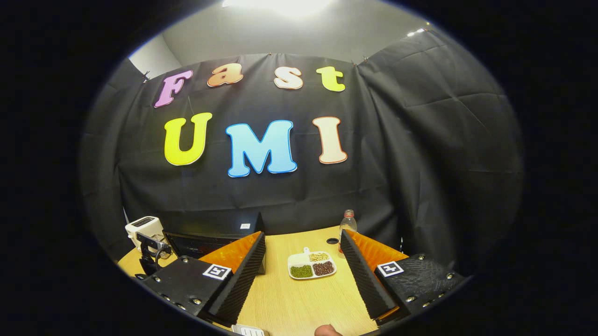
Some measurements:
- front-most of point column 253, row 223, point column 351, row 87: Point column 253, row 223
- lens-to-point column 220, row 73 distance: 0.656 meters
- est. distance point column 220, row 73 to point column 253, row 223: 0.991 meters
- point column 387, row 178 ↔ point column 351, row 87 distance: 0.705 meters
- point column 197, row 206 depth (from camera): 0.605 meters
